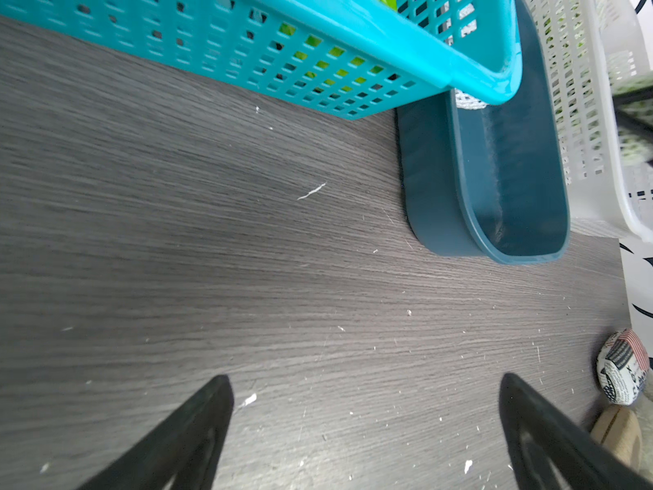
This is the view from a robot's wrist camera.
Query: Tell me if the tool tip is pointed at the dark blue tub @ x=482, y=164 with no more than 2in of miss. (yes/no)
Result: no
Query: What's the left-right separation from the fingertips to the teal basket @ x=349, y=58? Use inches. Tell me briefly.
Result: 0.2in left or so.
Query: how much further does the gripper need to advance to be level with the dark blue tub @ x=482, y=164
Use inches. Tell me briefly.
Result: Still 9.2in.
